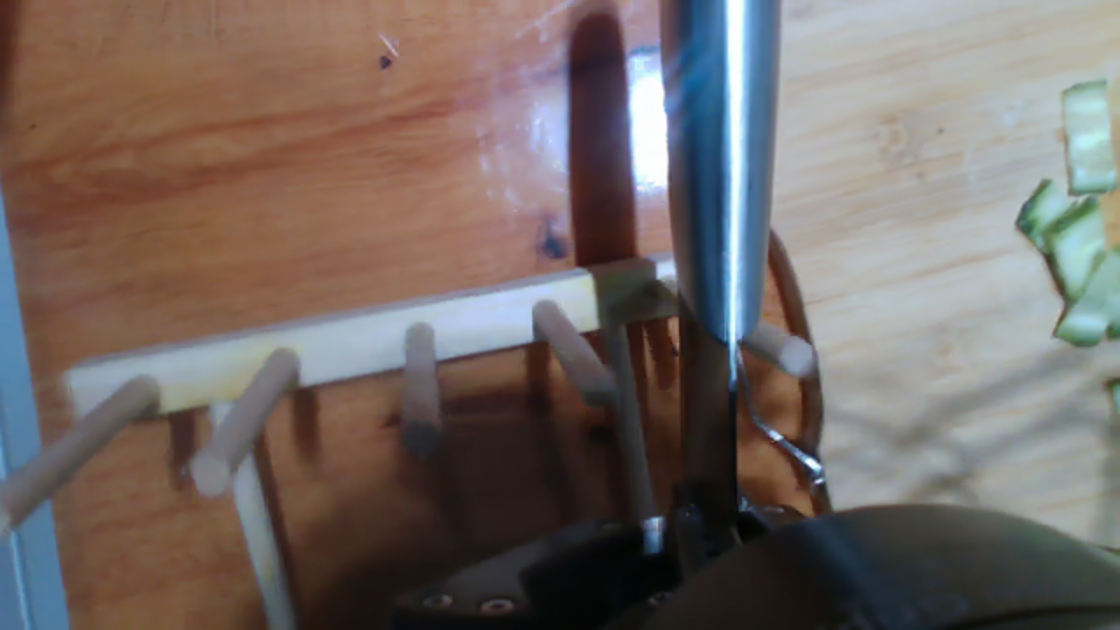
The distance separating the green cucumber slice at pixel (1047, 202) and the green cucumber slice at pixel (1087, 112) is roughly 34 mm.
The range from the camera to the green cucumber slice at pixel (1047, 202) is 275 mm.
